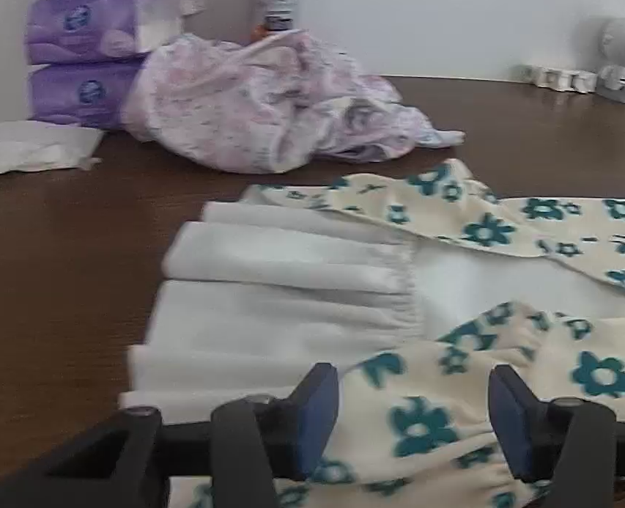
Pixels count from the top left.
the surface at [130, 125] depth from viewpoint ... 45.7 cm
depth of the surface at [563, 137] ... 53.0 cm
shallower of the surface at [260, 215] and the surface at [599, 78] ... the surface at [260, 215]
